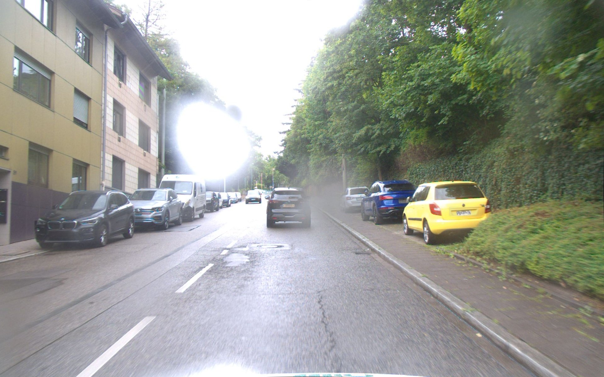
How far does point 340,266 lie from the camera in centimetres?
1003

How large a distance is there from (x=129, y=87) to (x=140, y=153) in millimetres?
3656

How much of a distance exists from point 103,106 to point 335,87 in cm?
1485

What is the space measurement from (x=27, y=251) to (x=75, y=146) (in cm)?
757

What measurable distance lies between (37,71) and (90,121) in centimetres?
438

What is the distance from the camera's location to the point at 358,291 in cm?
760

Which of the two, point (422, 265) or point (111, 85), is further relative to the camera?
point (111, 85)

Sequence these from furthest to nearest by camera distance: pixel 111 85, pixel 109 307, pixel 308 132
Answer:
pixel 308 132 → pixel 111 85 → pixel 109 307

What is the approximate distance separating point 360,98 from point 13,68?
22982 mm

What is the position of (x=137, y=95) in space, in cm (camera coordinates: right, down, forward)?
(-953, -481, 2850)

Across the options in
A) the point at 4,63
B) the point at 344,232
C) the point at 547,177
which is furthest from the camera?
the point at 344,232

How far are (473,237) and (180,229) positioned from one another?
13.9 m

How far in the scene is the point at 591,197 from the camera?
34.6 ft

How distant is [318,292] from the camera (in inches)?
292

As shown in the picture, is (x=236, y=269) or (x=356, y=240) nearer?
(x=236, y=269)

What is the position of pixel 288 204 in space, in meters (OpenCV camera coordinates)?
(-0.72, 0.73, 19.93)

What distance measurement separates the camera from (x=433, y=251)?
37.2 feet

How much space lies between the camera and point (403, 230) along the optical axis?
16777 millimetres

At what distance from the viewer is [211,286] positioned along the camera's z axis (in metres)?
7.96

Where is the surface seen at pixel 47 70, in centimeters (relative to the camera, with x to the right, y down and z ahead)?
(-948, -400, 1857)

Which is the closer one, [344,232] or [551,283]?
[551,283]

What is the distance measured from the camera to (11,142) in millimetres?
15848

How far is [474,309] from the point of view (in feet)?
19.7
